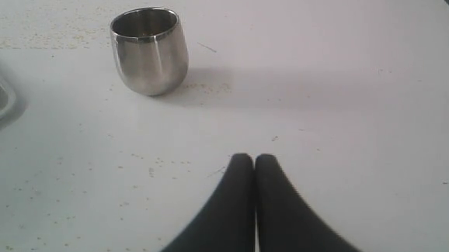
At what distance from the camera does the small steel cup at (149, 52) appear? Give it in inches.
14.3 in.

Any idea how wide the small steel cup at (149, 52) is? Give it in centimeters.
7.1 cm.

